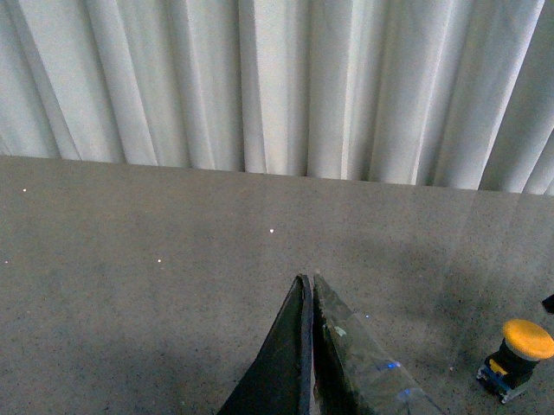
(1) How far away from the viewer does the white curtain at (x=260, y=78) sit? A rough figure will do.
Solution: The depth is 58 centimeters.
